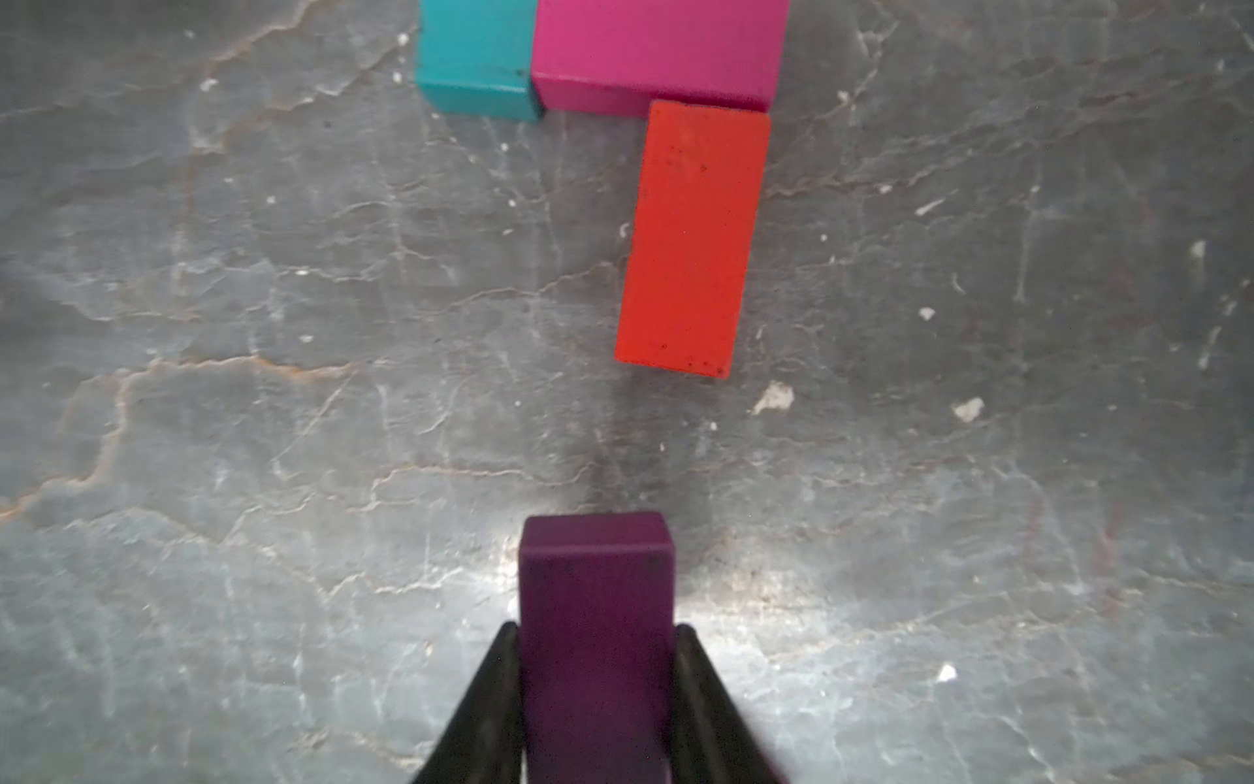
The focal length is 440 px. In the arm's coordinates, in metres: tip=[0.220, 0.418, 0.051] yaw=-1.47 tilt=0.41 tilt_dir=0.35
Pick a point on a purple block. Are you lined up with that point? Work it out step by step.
Purple block: at (598, 598)
Going straight down, the gripper lands at: (611, 643)
Error right in the image ≈ 0.000 m
Error up in the image ≈ 0.018 m
Image right, in the arm's axes = (cos(yaw), sin(yaw)) = (cos(-1.47), sin(-1.47)) = (0.101, -0.995)
Image up, in the arm's axes = (-sin(yaw), cos(yaw)) = (0.995, 0.101)
Move = error right · image right + error up · image up = 0.000 · (0.101, -0.995) + 0.018 · (0.995, 0.101) = (0.018, 0.002) m
New position = tip + move = (0.220, 0.418) + (0.018, 0.002) = (0.238, 0.420) m
Distance to move = √(0.018² + 0.002²) = 0.018 m
Lined up (within 0.02 m)? 0.018 < 0.02, so yes
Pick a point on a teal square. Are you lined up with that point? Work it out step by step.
Teal square: at (475, 60)
Going straight down, the gripper lands at: (611, 643)
Error right in the image ≈ -0.037 m
Error up in the image ≈ 0.127 m
Image right, in the arm's axes = (cos(yaw), sin(yaw)) = (cos(-1.47), sin(-1.47)) = (0.101, -0.995)
Image up, in the arm's axes = (-sin(yaw), cos(yaw)) = (0.995, 0.101)
Move = error right · image right + error up · image up = -0.037 · (0.101, -0.995) + 0.127 · (0.995, 0.101) = (0.123, 0.050) m
New position = tip + move = (0.220, 0.418) + (0.123, 0.050) = (0.343, 0.468) m
Distance to move = √(0.123² + 0.050²) = 0.133 m
Lined up (within 0.02 m)? 0.133 ≥ 0.02, so no
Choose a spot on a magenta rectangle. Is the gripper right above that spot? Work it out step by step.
Magenta rectangle: at (658, 47)
Going straight down, the gripper lands at: (611, 643)
Error right in the image ≈ 0.009 m
Error up in the image ≈ 0.128 m
Image right, in the arm's axes = (cos(yaw), sin(yaw)) = (cos(-1.47), sin(-1.47)) = (0.101, -0.995)
Image up, in the arm's axes = (-sin(yaw), cos(yaw)) = (0.995, 0.101)
Move = error right · image right + error up · image up = 0.009 · (0.101, -0.995) + 0.128 · (0.995, 0.101) = (0.128, 0.004) m
New position = tip + move = (0.220, 0.418) + (0.128, 0.004) = (0.348, 0.422) m
Distance to move = √(0.128² + 0.004²) = 0.128 m
Lined up (within 0.02 m)? 0.128 ≥ 0.02, so no
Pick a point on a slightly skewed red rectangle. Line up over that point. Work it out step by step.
Slightly skewed red rectangle: at (688, 238)
Going straight down, the gripper lands at: (611, 643)
Error right in the image ≈ 0.017 m
Error up in the image ≈ 0.086 m
Image right, in the arm's axes = (cos(yaw), sin(yaw)) = (cos(-1.47), sin(-1.47)) = (0.101, -0.995)
Image up, in the arm's axes = (-sin(yaw), cos(yaw)) = (0.995, 0.101)
Move = error right · image right + error up · image up = 0.017 · (0.101, -0.995) + 0.086 · (0.995, 0.101) = (0.087, -0.008) m
New position = tip + move = (0.220, 0.418) + (0.087, -0.008) = (0.307, 0.410) m
Distance to move = √(0.087² + (-0.008)²) = 0.087 m
Lined up before moving (within 0.02 m)? 0.087 ≥ 0.02, so no
